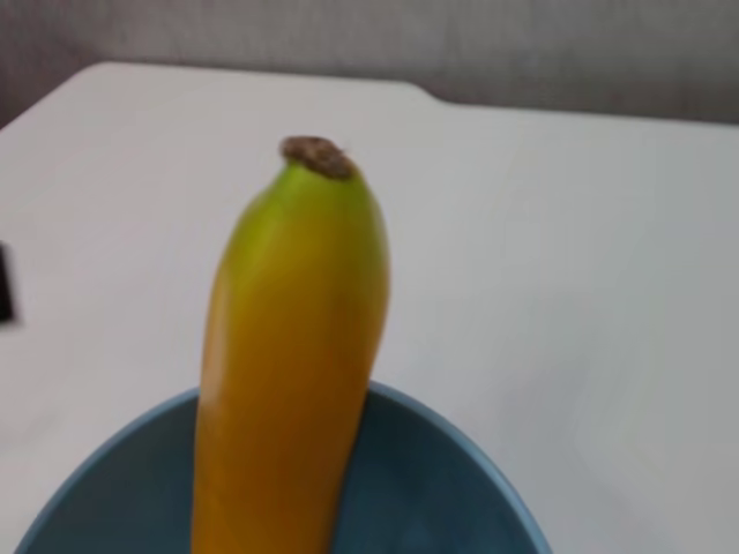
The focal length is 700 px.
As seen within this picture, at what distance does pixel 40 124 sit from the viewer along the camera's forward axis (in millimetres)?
614

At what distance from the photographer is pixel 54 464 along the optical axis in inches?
13.25

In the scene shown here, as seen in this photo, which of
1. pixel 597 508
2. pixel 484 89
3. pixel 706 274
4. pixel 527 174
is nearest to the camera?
pixel 597 508

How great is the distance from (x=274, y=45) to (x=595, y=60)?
0.897ft

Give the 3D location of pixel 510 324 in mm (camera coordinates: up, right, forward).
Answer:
(-23, 68, 354)

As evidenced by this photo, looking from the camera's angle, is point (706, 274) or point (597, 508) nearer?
point (597, 508)

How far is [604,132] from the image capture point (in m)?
0.44

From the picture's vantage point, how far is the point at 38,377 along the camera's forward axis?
383mm

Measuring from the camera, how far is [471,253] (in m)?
0.40

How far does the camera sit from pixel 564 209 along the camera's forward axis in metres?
0.40

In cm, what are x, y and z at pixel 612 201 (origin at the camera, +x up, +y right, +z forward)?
(4.4, 13.4, 39.9)

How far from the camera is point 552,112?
1.553 ft

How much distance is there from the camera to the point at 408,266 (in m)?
0.40

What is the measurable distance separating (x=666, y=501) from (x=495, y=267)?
0.15 m

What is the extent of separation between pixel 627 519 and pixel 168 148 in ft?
1.35

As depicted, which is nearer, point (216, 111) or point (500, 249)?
point (500, 249)

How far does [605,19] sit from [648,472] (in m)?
0.29

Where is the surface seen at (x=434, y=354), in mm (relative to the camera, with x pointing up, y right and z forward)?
(-38, 29, 351)

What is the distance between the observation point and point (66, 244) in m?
0.47

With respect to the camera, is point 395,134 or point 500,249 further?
point 395,134

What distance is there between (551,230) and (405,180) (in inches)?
4.21

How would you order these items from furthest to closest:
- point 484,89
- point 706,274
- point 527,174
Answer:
point 484,89, point 527,174, point 706,274

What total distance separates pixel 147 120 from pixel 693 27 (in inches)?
15.97
